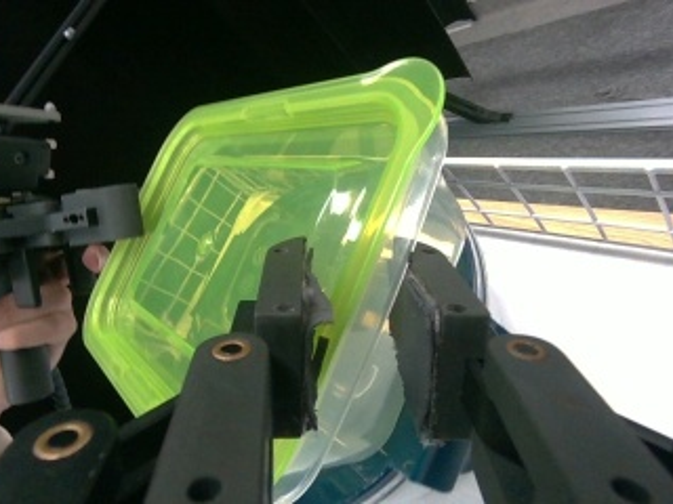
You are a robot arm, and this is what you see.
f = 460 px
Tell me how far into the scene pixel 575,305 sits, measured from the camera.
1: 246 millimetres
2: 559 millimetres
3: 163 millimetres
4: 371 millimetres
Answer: 4
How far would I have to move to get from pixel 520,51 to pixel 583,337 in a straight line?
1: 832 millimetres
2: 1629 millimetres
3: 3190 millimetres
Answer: 2
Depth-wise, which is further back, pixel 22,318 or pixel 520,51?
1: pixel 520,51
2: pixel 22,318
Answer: 1
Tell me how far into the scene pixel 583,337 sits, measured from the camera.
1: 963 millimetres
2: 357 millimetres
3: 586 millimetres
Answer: 2
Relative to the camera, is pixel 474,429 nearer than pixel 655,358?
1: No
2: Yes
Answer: 2
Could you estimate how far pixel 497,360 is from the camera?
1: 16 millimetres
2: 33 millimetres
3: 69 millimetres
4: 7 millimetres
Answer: 3
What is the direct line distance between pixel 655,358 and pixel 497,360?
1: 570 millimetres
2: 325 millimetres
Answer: 2
